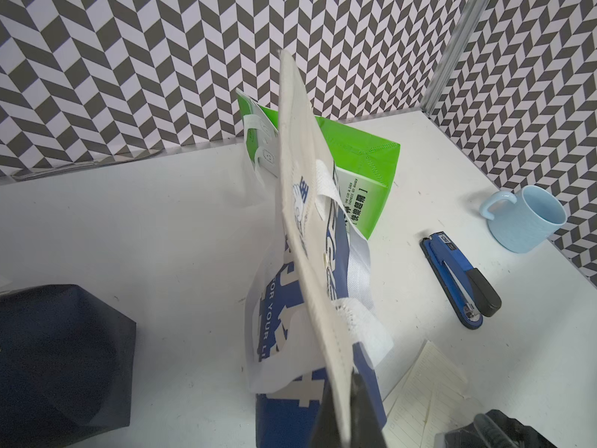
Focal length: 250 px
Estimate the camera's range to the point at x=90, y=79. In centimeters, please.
Its depth is about 39.0 cm.
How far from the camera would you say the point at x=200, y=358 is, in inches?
Roughly 11.9 in from the viewpoint.
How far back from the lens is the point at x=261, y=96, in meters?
Roughly 0.497 m.
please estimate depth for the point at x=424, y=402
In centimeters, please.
Close to 28.8 cm.
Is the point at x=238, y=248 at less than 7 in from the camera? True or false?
False.
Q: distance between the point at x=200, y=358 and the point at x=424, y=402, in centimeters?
~28.0 cm
